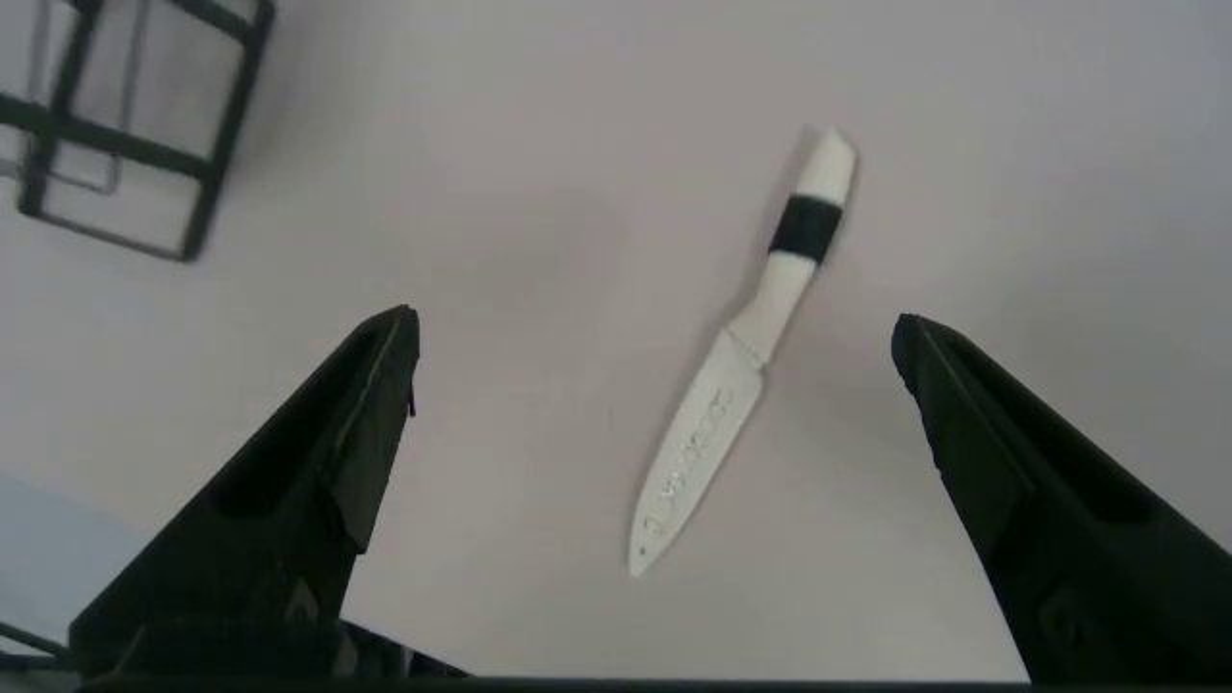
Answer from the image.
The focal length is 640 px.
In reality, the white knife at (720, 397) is 2.3 cm wide.
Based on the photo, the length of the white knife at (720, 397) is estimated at 20.8 cm.
